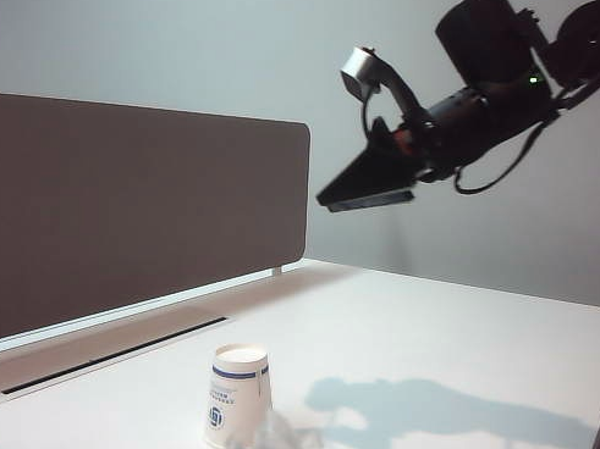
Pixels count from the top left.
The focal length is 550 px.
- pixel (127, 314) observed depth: 93 cm
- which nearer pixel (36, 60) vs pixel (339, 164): pixel (339, 164)
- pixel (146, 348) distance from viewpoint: 78 cm
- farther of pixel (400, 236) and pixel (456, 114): pixel (400, 236)
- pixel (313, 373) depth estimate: 71 cm
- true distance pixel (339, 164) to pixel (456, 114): 109 cm
